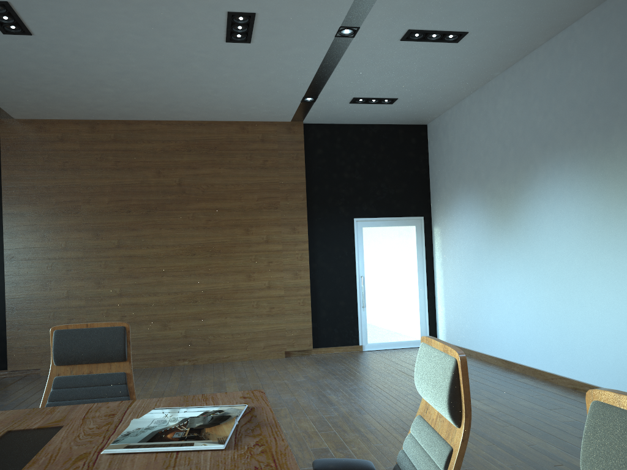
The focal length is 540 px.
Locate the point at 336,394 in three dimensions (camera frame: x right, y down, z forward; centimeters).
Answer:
(25, 145, 585)

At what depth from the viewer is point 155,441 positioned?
1774 millimetres

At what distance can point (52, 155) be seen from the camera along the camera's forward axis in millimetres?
7909

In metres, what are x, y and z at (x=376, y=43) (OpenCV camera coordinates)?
(0.67, -2.29, 5.74)

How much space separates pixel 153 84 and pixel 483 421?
5.31 m

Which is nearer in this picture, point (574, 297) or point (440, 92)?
point (574, 297)

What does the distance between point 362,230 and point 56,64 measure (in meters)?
4.96

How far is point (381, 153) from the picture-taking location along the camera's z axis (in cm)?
895

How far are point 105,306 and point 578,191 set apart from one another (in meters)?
6.42

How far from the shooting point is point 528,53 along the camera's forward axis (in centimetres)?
619

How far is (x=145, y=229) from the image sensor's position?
812cm

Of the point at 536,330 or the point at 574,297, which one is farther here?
the point at 536,330

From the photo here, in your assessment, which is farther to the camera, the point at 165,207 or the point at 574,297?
the point at 165,207

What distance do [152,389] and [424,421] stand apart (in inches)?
214

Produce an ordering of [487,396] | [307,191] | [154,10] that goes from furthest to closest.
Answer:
[307,191] → [487,396] → [154,10]

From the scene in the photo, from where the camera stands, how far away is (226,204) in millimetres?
8358

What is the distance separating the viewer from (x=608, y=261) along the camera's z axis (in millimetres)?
5084

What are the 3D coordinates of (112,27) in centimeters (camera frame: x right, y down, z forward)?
(-189, -219, 511)

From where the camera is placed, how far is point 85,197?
798cm

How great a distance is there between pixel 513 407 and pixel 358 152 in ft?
16.7

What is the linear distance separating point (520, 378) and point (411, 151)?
4297mm

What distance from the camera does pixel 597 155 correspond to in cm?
517

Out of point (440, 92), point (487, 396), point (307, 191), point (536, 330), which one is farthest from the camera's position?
point (307, 191)
